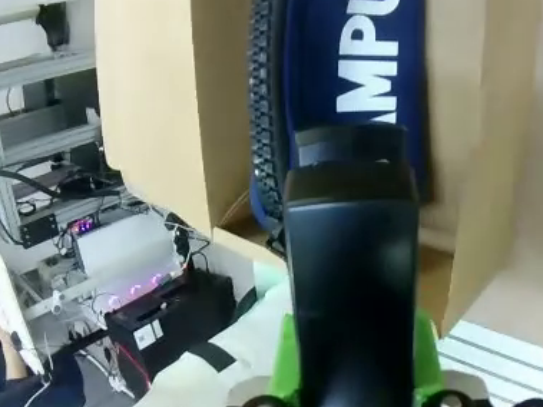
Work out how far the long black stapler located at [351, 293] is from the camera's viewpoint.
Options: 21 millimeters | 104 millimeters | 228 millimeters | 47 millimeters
104 millimeters

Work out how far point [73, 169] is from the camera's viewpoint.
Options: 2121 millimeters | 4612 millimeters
2121 millimeters

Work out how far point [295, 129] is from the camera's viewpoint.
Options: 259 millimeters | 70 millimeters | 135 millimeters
259 millimeters

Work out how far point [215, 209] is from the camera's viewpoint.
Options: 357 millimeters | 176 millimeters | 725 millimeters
357 millimeters

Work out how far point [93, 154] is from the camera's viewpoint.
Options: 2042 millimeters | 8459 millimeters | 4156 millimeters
2042 millimeters

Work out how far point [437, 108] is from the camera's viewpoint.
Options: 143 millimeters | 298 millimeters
298 millimeters

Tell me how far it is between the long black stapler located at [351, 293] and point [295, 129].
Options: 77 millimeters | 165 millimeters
165 millimeters

